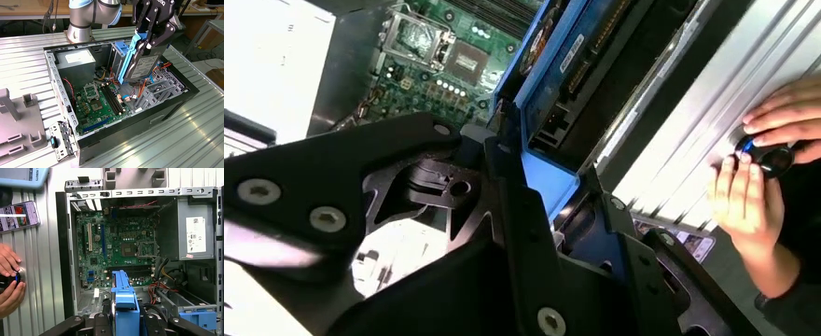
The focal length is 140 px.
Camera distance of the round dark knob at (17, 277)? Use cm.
Approx. 43.3 cm
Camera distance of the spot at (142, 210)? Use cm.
Approx. 33.3 cm
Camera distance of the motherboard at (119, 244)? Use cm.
Approx. 44.4 cm
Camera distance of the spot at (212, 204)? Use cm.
Approx. 30.0 cm
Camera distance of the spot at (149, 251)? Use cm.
Approx. 44.5 cm
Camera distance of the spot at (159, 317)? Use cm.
Approx. 11.6 cm
